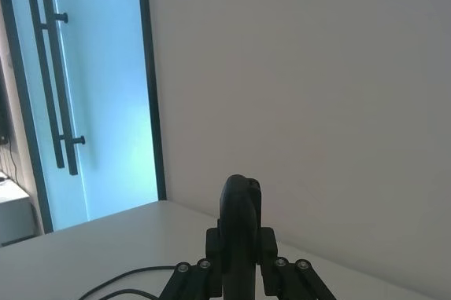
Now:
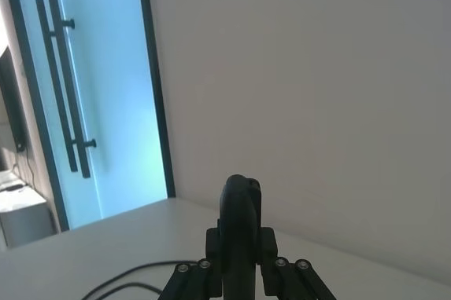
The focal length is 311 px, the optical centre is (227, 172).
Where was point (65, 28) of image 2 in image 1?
[58, 22]
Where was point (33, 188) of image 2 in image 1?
[15, 182]
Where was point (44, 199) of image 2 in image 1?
[27, 194]
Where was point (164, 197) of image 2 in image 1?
[155, 199]
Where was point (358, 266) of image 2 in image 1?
[349, 277]
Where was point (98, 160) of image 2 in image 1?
[86, 157]
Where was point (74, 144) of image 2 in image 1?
[62, 140]
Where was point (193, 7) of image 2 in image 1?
[194, 11]
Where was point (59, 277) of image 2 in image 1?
[49, 280]
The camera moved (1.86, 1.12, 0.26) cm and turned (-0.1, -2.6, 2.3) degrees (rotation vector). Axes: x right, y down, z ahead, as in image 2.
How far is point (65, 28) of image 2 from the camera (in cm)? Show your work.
Same point in image 1: (58, 22)
Lens distortion: small
Corrected for the turn = (58, 22) rotated by (0.1, 2.6, -2.3) degrees = (70, 31)
Parallax in x = 70 - 65 = 5 px, too small to triangulate
Depth ≈ 129.6 cm
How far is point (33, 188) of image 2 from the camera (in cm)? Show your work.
Same point in image 1: (15, 182)
Lens distortion: small
Corrected for the turn = (15, 182) rotated by (0.1, 2.6, -2.3) degrees = (36, 189)
Parallax in x = 36 - 33 = 3 px, too small to triangulate
Depth ≈ 224.1 cm
